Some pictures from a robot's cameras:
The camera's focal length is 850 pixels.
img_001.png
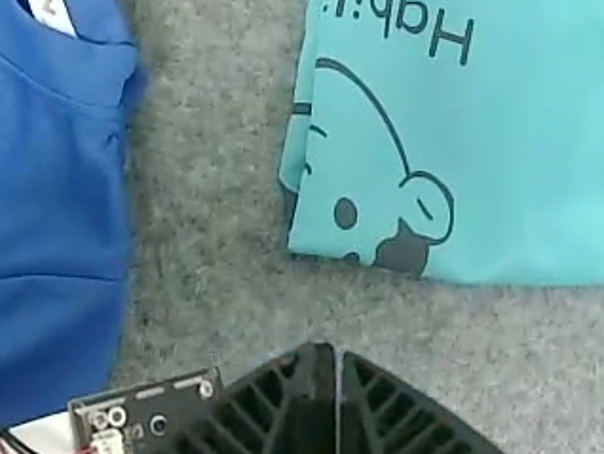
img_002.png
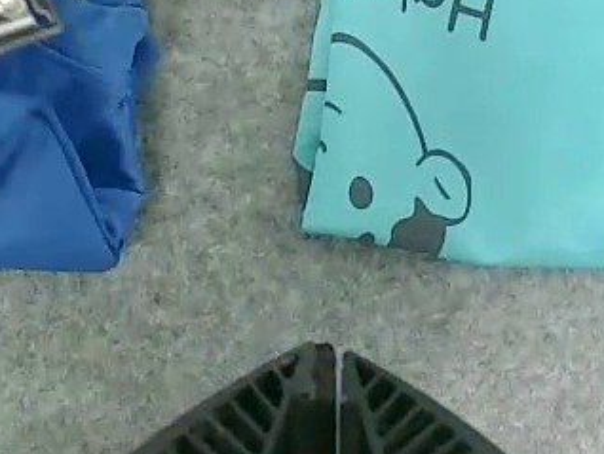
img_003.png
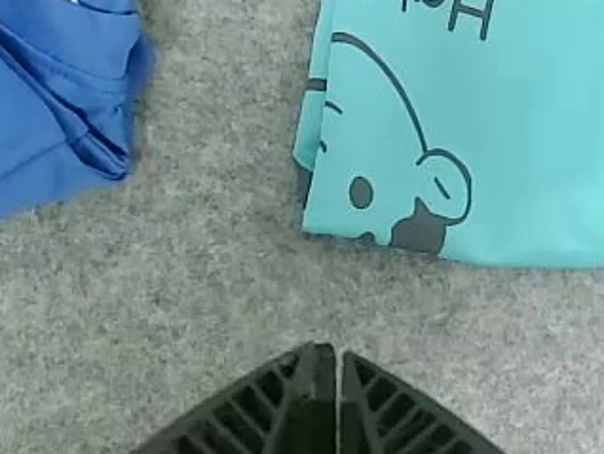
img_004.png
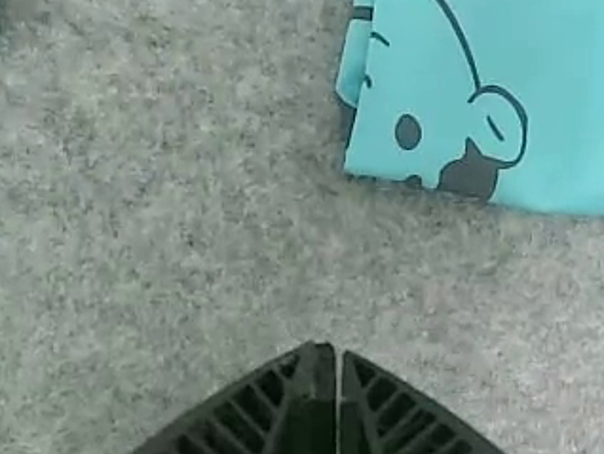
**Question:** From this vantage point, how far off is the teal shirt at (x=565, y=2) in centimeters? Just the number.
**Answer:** 28.7

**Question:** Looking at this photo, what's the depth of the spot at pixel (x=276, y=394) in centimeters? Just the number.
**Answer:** 13.0

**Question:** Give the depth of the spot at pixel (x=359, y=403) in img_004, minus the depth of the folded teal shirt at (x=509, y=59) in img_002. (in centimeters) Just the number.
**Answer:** -19.6

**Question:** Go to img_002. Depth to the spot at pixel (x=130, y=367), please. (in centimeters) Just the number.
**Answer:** 29.6

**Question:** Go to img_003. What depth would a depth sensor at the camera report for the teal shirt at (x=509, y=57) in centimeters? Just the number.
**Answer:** 31.8

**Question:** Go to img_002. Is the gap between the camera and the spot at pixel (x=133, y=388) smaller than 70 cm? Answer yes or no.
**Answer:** yes

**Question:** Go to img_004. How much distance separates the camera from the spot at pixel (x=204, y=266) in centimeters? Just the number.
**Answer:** 28.4

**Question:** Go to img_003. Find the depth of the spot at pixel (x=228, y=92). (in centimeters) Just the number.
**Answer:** 31.3

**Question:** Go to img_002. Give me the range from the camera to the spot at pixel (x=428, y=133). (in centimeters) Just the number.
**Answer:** 30.9

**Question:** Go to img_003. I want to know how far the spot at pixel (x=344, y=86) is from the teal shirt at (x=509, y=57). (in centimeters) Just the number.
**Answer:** 6.9

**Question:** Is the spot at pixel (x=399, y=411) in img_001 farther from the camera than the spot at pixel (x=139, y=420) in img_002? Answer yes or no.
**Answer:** no

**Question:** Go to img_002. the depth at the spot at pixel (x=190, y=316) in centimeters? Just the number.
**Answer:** 30.2

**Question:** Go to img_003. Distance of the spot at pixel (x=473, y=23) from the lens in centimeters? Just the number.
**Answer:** 31.6

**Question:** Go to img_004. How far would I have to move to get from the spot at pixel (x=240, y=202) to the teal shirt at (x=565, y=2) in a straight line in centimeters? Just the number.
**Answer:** 13.0

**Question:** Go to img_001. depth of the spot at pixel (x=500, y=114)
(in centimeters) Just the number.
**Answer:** 32.7

